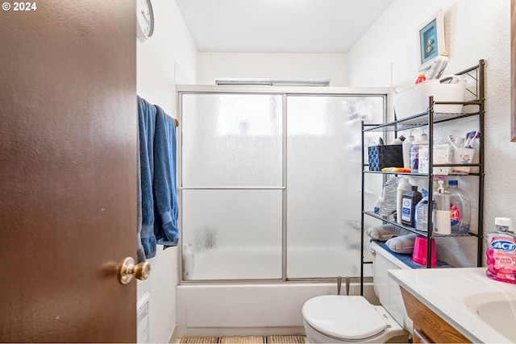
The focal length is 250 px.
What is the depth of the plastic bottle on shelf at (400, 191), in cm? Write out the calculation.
Edge pixels: (408, 178), (396, 220)
Real size ≈ 22.0 cm
Apparent size = √((408 - 396)² + (220 - 178)²) = 44 px
Depth = focal length · real size / apparent size = 250 · 22.0 / 44 = 125.0 cm
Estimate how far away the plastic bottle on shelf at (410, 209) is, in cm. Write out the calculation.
Edge pixels: (414, 185), (404, 225)
Real size ≈ 19.2 cm
Apparent size = √((414 - 404)² + (225 - 185)²) = 41 px
Depth = focal length · real size / apparent size = 250 · 19.2 / 41 = 117.1 cm
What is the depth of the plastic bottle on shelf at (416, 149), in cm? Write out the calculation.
Edge pixels: (426, 132), (411, 172)
Real size ≈ 19.5 cm
Apparent size = √((426 - 411)² + (172 - 132)²) = 43 px
Depth = focal length · real size / apparent size = 250 · 19.5 / 43 = 113.4 cm
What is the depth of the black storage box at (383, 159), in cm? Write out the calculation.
Edge pixels: (368, 158), (403, 158)
Real size ≈ 19.9 cm
Apparent size = 403 - 368 = 35 px
Depth = focal length · real size / apparent size = 250 · 19.9 / 35 = 142.1 cm
